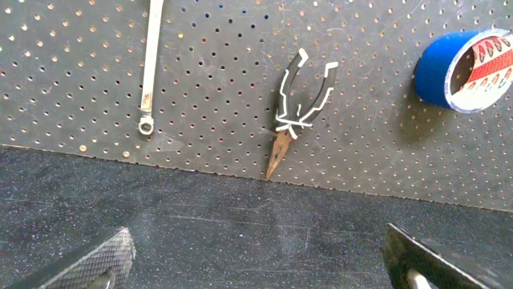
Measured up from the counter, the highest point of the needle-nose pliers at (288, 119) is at seventeen centimetres.
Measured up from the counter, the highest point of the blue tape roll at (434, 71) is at twenty-four centimetres.
